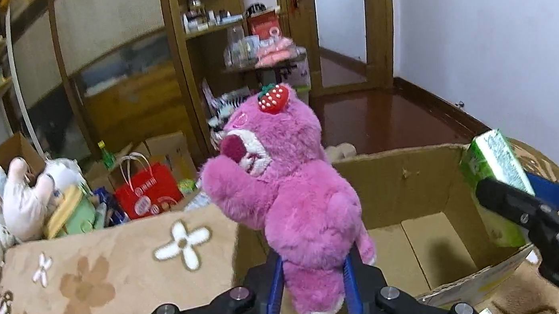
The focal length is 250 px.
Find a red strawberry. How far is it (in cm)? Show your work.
Position in the image: (272, 97)
Endpoints: (259, 108), (289, 92)
Apparent span = √((289 − 259)² + (108 − 92)²) = 34 px
Real span ≈ 1.5 cm
Depth = focal length × real span ÷ apparent span = 250 × 1.5 ÷ 34 = 11.0 cm
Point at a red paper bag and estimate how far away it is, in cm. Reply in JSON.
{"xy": [148, 190], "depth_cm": 72.6}
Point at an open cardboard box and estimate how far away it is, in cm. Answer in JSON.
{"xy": [397, 174], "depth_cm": 25.0}
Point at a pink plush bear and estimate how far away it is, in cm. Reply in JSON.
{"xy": [285, 178], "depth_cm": 10.5}
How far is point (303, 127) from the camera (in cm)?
10.5
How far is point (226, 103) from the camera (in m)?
1.156
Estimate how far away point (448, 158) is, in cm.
24.5
